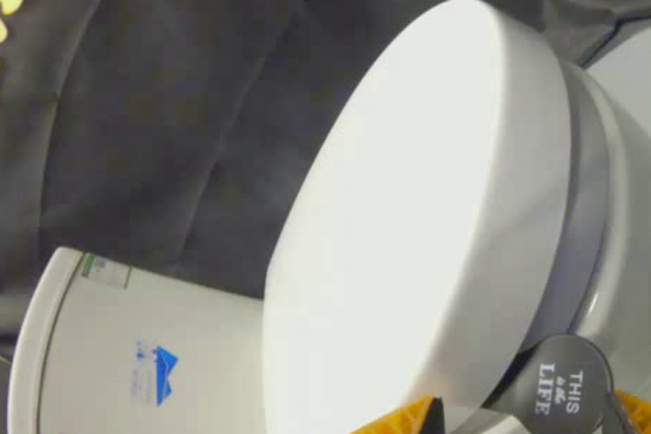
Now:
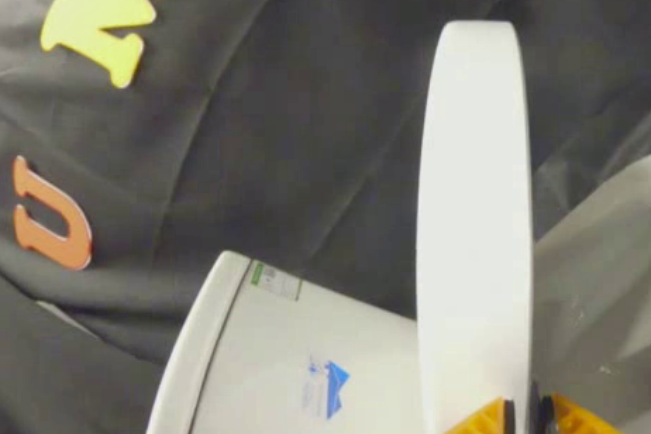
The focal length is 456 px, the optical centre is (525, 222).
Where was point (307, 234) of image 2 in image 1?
[165, 228]
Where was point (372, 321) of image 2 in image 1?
[204, 302]
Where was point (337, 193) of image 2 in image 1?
[190, 181]
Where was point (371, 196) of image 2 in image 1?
[222, 180]
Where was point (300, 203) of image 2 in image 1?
[159, 196]
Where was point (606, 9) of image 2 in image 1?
out of view
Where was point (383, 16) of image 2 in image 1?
out of view
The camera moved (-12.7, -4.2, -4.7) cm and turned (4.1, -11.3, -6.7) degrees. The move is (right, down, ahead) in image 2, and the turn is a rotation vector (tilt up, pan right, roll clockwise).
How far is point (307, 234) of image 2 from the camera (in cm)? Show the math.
Match in image 1: (165, 228)
Lens distortion: too large to triangulate
Depth ~ 104.1 cm
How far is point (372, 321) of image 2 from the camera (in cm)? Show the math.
Match in image 1: (204, 302)
Lens distortion: too large to triangulate
Depth ~ 55.9 cm
